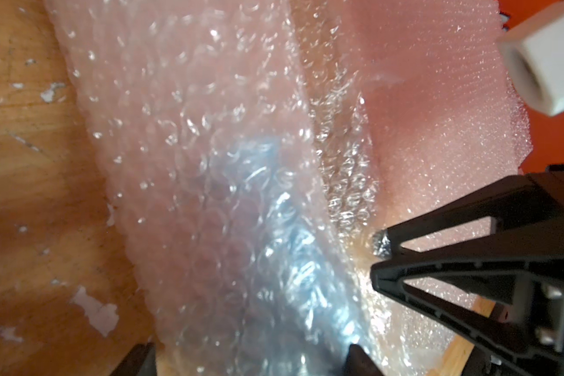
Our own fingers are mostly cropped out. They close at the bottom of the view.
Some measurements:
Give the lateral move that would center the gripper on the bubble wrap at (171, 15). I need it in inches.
left: 0.9 inches
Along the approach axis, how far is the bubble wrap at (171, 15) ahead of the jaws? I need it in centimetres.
about 3.9 centimetres
